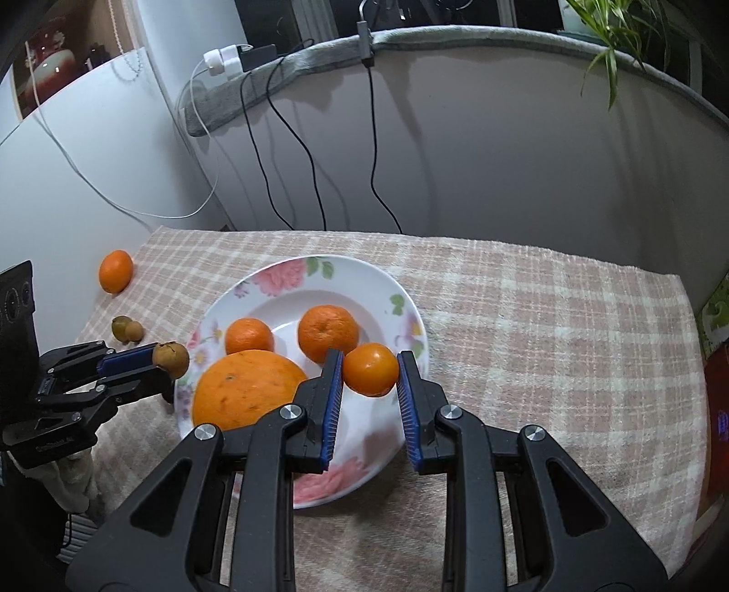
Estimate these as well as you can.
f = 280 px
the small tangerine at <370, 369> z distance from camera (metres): 0.104
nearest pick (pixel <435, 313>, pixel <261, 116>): pixel <435, 313>
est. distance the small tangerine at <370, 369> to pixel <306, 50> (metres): 0.409
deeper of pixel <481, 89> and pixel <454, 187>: pixel <454, 187>
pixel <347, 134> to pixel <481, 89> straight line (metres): 0.206
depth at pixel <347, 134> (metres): 0.377
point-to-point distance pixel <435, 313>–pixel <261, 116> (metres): 0.427
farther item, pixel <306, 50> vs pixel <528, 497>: pixel <306, 50>
